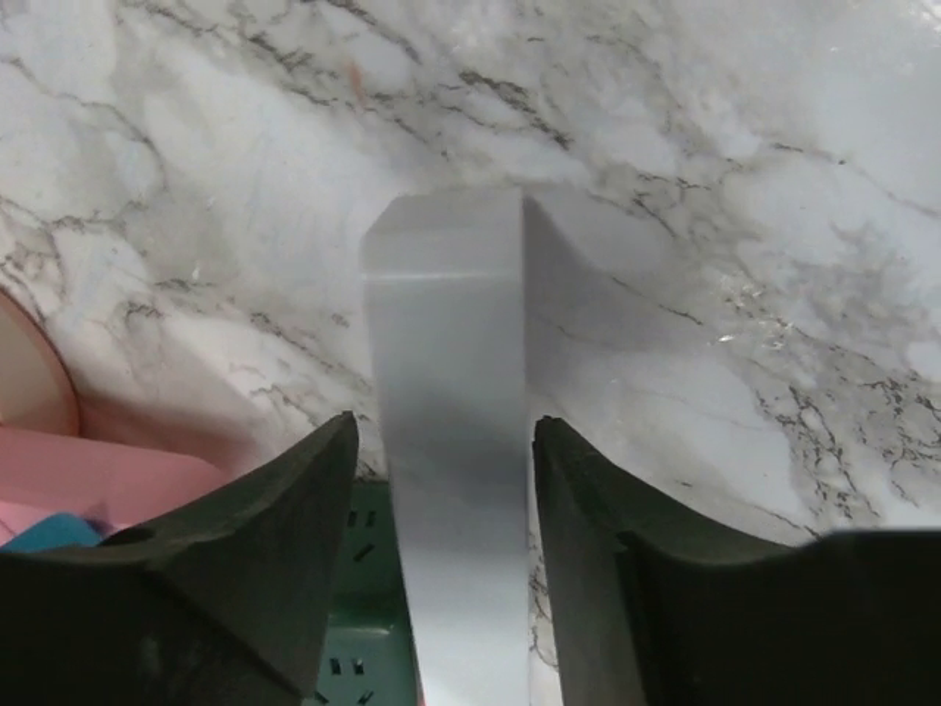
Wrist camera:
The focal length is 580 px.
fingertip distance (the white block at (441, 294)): 2.1 in
